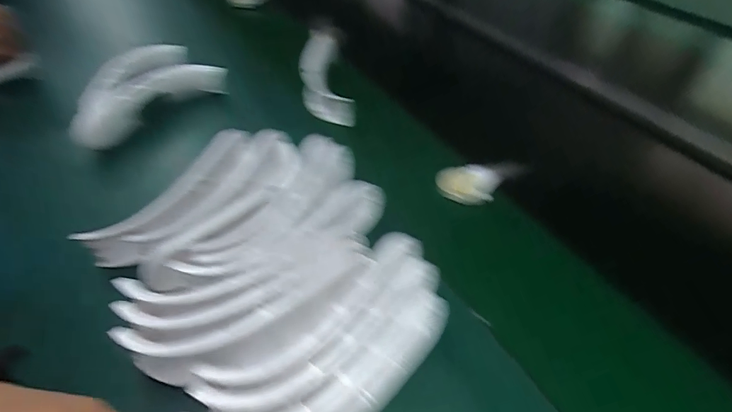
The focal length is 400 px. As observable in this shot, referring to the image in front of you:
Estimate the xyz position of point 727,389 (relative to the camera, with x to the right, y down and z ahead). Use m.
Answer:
(0.303, 0.154, 0.337)

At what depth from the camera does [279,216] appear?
370 millimetres

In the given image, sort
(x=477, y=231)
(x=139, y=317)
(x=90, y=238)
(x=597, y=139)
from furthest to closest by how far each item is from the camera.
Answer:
(x=597, y=139) > (x=477, y=231) > (x=90, y=238) > (x=139, y=317)

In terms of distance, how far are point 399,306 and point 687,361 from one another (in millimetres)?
268

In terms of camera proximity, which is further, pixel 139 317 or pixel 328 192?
pixel 328 192

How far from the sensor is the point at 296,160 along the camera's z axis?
1.416 feet

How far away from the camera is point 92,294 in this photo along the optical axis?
57.2 centimetres

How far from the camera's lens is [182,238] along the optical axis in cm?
35.5

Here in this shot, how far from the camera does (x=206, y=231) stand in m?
0.360

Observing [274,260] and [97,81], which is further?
[97,81]

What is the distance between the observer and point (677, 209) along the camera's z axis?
0.525m

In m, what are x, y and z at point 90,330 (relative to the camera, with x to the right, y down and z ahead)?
(-0.404, 0.183, 0.590)

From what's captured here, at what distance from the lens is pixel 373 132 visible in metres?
0.590

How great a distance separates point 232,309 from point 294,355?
63 mm

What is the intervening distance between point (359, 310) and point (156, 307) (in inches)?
6.16

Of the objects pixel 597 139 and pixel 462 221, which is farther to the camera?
pixel 597 139

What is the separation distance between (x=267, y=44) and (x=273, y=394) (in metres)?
0.860

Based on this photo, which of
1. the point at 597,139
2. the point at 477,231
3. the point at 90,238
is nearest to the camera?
the point at 90,238

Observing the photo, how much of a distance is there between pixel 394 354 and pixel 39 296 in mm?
558

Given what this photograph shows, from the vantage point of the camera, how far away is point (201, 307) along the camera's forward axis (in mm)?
306

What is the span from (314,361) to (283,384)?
0.080 feet

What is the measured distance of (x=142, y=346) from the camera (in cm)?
28.7

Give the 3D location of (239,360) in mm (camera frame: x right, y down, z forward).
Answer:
(-88, 108, 279)
